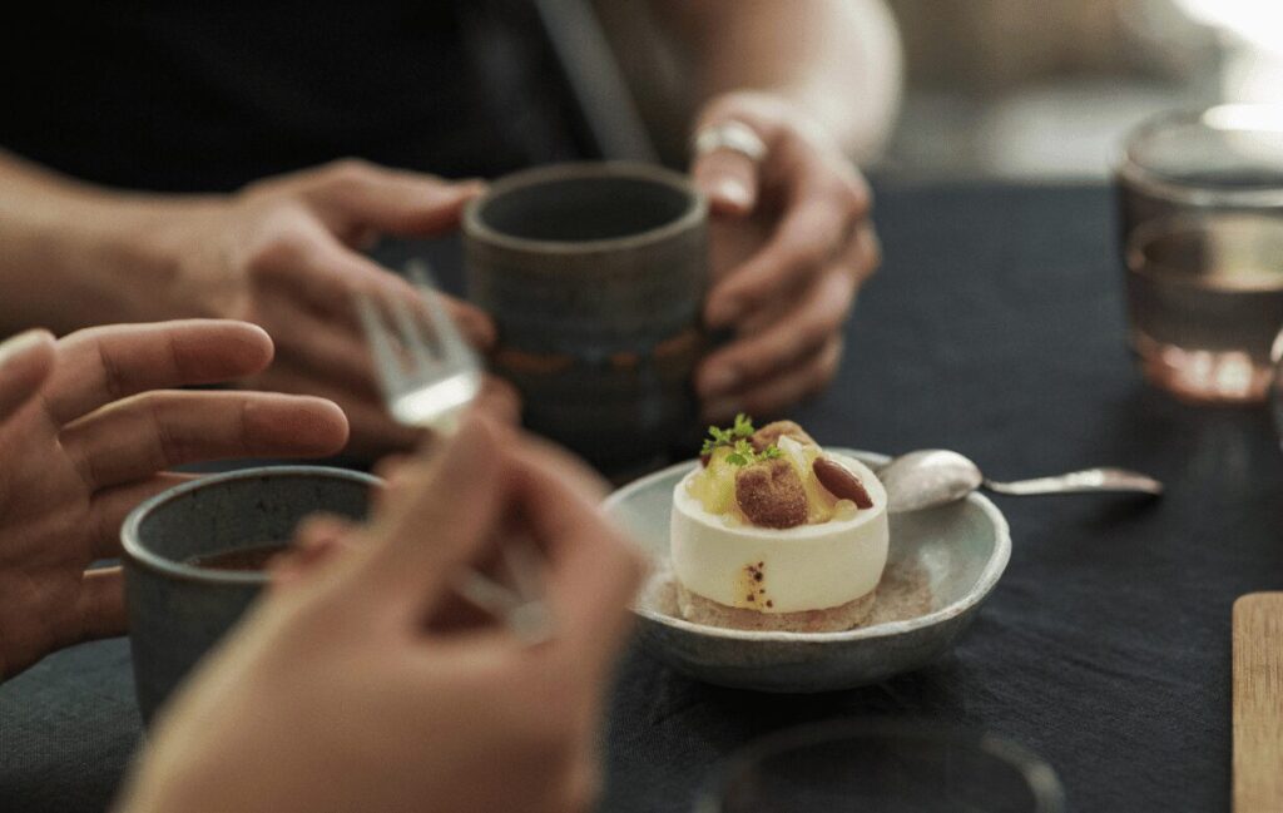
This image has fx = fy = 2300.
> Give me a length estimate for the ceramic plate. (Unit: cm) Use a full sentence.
Tip to tip, the ceramic plate measures about 10.8 centimeters.
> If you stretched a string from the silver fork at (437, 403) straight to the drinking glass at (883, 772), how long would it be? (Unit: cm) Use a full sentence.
The real-world distance between the silver fork at (437, 403) and the drinking glass at (883, 772) is approximately 26.8 centimeters.
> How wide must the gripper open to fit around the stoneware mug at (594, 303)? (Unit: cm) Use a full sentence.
Measured across, the stoneware mug at (594, 303) comes to 7.8 centimeters.
